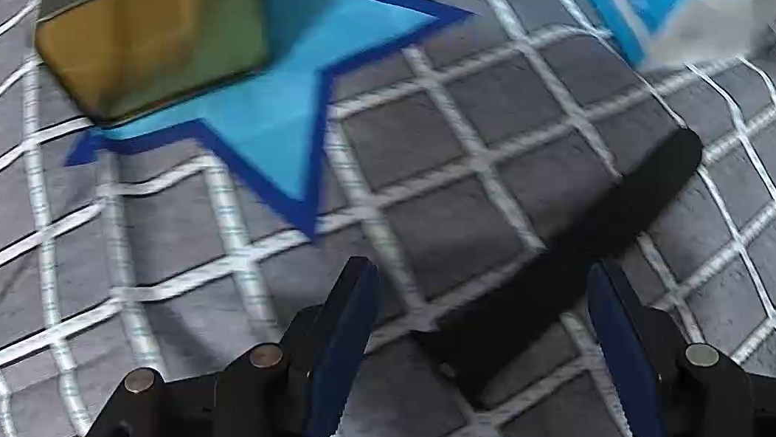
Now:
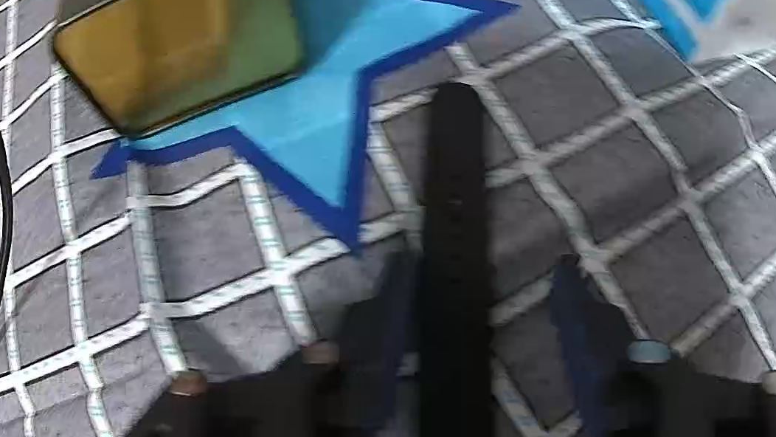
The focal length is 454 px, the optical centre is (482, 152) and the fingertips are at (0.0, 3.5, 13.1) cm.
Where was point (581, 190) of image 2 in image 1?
[525, 190]
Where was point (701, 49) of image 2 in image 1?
[649, 59]
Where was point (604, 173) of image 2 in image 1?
[547, 175]
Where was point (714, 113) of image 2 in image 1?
[657, 122]
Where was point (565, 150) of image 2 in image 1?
[512, 150]
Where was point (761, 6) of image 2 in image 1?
[710, 20]
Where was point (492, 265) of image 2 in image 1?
[443, 255]
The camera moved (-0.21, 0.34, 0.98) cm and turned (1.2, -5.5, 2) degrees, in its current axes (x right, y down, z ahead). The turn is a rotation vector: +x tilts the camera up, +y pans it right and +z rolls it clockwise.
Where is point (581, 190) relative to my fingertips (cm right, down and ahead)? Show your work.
Match in image 1: (525, 190)
Lens distortion: too large to triangulate
Depth ≈ 14.3 cm
Right of the camera = (x - centre x) · depth / focal length = (581 - 482) · 14.3 / 454 = 3.1 cm
Down from the camera = (y - centre y) · depth / focal length = (190 - 152) · 14.3 / 454 = 1.2 cm
Offset = (right, down, depth) - fingertips = (3.1, 1.2, 14.3) - (0.0, 3.5, 13.1) = (3.1, -2.3, 1.2) cm
Would the fingertips close on that exact spot? no
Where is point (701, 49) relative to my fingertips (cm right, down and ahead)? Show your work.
Match in image 1: (649, 59)
Lens distortion: too large to triangulate
Depth ≈ 17.2 cm
Right of the camera ≈ 9.2 cm
Down from the camera ≈ -4.3 cm
Offset = (right, down, depth) - fingertips = (9.2, -4.3, 17.2) - (0.0, 3.5, 13.1) = (9.2, -7.8, 4.1) cm
Would the fingertips close on that exact spot? no
